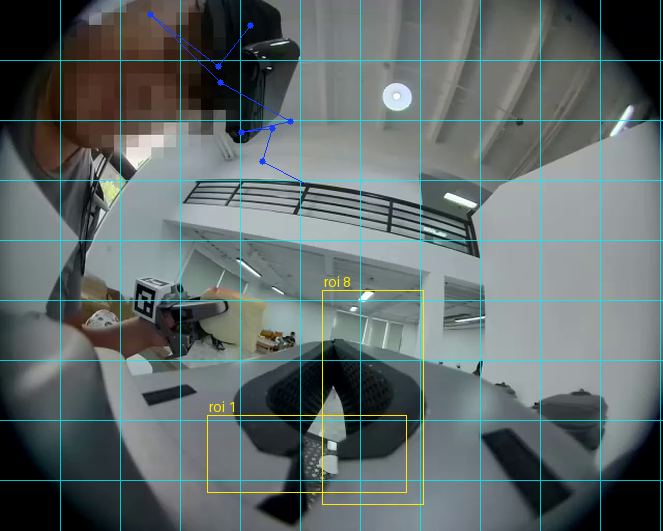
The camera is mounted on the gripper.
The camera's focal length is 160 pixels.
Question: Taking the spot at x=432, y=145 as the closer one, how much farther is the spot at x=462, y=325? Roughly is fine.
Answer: It's 1.3 m farther away.

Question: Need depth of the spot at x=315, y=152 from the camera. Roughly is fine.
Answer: Looks like 3.3 m.

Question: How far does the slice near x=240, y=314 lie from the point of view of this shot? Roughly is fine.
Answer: Somewhere near 0.3 m.

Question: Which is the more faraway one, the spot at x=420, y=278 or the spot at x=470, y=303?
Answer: The spot at x=470, y=303 lies farther out.

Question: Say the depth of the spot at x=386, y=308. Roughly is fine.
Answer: Estimated at 5.0 m.

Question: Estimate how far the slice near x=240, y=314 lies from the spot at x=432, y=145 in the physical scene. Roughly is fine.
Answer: 5.1 m or so.

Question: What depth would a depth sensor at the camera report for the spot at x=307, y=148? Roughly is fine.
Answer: Around 3.2 m.

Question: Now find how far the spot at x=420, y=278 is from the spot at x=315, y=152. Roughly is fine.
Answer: Approximately 3.6 m.

